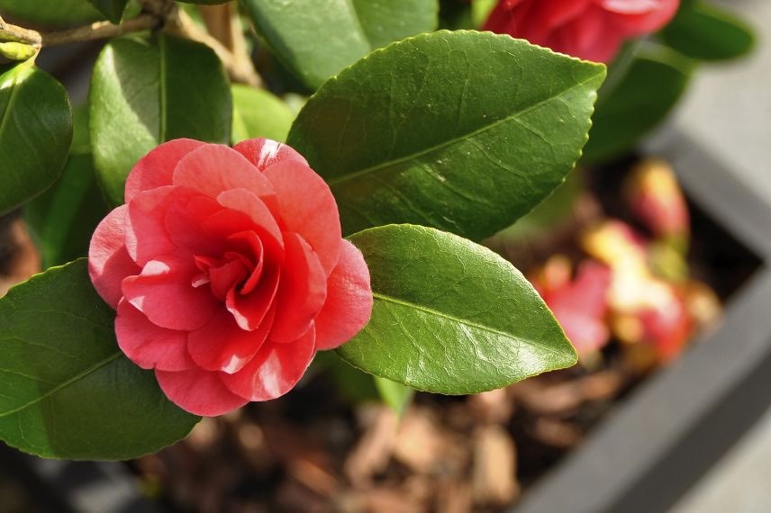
Width-wise, the twig at pixel (x=101, y=31) comes in at 0.4 cm.
For the red camellia flower at pixel (x=229, y=271), the width is 6.1 cm.
From the image, the width of the green leaf at pixel (x=449, y=130) is estimated at 5.0 cm.
The range from the camera to the green leaf at pixel (x=449, y=130) is 31.8 cm.
The estimated depth of the twig at pixel (x=101, y=31) from the camera is 33.9 cm.
